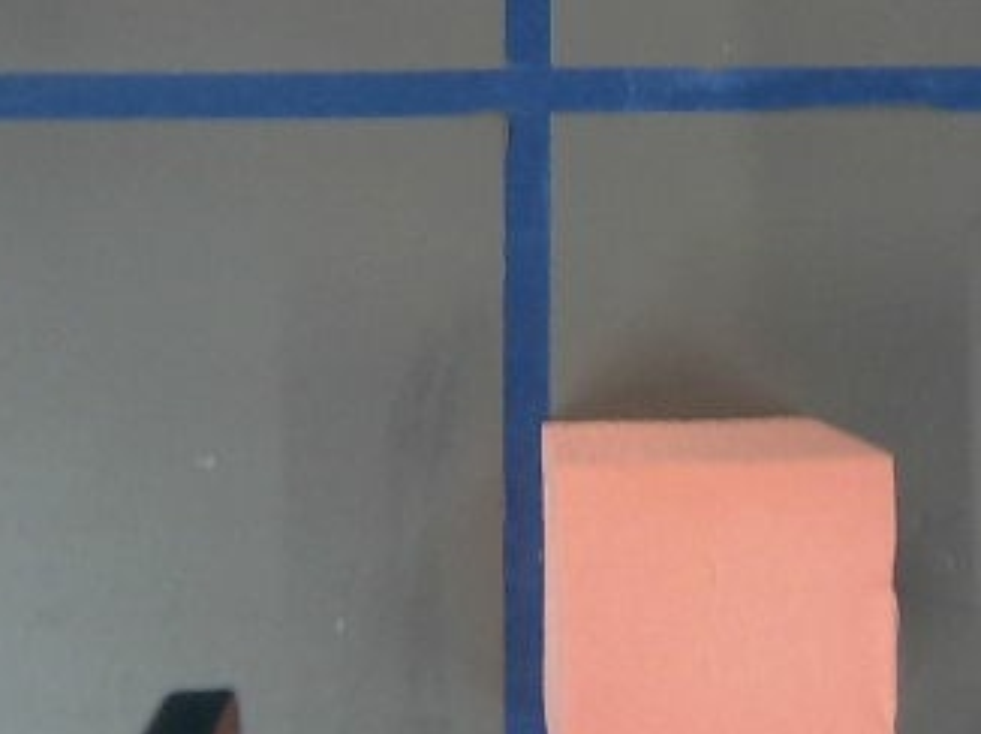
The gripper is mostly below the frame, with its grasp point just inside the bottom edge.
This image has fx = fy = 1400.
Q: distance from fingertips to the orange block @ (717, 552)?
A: 0.080 m
